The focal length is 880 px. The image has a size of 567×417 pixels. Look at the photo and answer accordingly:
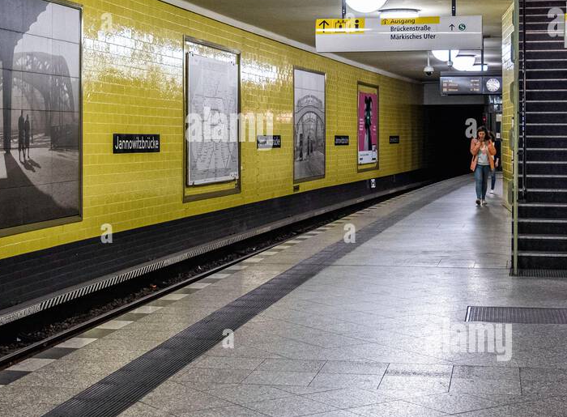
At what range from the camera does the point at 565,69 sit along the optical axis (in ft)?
39.1

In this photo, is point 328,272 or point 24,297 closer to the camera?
point 24,297

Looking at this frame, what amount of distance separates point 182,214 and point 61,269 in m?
3.12

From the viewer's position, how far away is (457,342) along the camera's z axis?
592 cm

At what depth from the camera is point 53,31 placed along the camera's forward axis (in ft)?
25.1

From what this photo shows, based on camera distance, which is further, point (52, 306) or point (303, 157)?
point (303, 157)

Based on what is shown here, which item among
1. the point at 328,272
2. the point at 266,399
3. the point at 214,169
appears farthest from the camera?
the point at 214,169

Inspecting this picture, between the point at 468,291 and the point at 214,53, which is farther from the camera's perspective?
the point at 214,53

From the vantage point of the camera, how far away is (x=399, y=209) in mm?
16639

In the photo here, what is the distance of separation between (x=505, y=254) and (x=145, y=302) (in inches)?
174

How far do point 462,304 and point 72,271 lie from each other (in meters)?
3.57

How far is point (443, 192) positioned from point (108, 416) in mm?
17523

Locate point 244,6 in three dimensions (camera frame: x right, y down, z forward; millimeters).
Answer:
(-514, -2651, 11369)

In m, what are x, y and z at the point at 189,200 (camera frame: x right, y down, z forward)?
(-1.21, -0.10, 11.17)

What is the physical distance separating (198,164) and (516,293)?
507 centimetres

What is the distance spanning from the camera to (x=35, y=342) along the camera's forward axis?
701 centimetres

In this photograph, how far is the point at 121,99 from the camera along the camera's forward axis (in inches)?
360

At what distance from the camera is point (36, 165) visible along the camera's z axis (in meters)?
7.41

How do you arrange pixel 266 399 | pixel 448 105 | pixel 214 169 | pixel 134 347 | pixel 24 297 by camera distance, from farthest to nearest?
pixel 448 105
pixel 214 169
pixel 24 297
pixel 134 347
pixel 266 399

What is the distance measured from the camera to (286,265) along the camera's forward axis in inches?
384

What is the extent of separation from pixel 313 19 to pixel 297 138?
3.67m

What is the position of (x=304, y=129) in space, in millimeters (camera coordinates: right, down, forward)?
(400, -1498, 16535)

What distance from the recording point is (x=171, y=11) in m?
10.5
